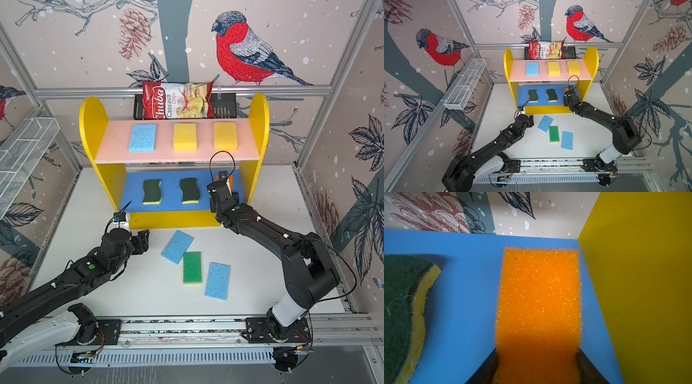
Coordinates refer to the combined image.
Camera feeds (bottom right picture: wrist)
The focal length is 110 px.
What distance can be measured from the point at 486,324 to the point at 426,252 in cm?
12.3

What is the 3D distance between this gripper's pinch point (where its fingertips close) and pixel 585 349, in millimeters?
51

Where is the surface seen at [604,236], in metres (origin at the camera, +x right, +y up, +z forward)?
(0.074, 0.051, 0.120)

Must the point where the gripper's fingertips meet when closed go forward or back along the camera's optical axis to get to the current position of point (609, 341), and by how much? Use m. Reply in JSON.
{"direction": "forward", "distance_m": 0.018}

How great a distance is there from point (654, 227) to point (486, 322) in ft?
0.504

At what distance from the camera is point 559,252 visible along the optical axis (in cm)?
8.4

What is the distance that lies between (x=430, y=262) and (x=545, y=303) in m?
0.127

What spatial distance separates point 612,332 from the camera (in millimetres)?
111

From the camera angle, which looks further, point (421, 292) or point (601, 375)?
point (421, 292)

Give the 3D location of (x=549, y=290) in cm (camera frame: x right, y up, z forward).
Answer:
(0.8, -0.3, 7.6)

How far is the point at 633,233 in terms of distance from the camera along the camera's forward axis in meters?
0.088

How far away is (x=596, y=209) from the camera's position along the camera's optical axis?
0.132 m

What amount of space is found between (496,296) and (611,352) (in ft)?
0.433

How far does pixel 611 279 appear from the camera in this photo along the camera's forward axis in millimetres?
111

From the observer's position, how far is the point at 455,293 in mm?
117

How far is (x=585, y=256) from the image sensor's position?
0.520ft

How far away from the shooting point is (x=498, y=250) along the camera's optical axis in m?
0.153

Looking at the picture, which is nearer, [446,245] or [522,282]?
[522,282]

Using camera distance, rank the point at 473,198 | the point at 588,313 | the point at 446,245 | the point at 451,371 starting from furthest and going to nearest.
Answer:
the point at 473,198
the point at 446,245
the point at 588,313
the point at 451,371

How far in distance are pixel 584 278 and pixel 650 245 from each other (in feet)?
0.244

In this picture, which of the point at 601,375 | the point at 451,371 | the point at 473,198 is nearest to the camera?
the point at 601,375

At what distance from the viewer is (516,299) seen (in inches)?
2.91

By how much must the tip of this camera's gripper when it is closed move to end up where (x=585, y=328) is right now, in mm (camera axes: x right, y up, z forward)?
(52, 7, 21)

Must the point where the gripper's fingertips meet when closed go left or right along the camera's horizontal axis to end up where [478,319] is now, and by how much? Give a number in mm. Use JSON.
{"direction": "left", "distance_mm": 58}

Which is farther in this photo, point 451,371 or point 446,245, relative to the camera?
point 446,245

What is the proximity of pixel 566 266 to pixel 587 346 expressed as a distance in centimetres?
8.1

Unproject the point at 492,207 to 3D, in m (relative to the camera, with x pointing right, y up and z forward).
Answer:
(-0.141, 0.227, 0.334)
